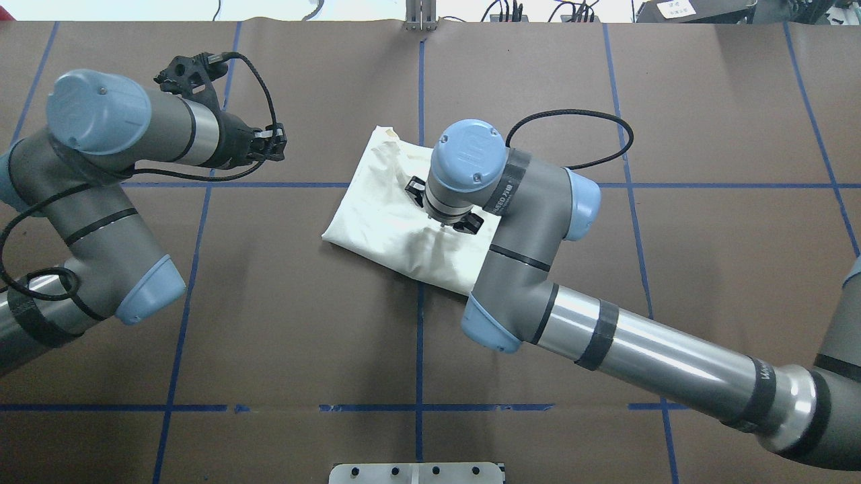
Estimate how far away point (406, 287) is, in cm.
82.6
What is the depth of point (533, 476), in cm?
72.1
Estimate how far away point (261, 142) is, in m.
0.63
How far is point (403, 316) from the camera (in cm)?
81.3
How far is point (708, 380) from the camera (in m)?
0.48
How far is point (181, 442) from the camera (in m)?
0.73
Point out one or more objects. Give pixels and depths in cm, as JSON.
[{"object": "aluminium frame post", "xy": [420, 15], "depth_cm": 99.1}]
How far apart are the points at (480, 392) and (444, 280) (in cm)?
19.3
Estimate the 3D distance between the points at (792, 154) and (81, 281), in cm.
118.2
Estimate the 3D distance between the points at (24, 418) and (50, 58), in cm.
73.0
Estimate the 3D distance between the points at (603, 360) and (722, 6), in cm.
104.6
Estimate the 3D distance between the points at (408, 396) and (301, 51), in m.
0.75
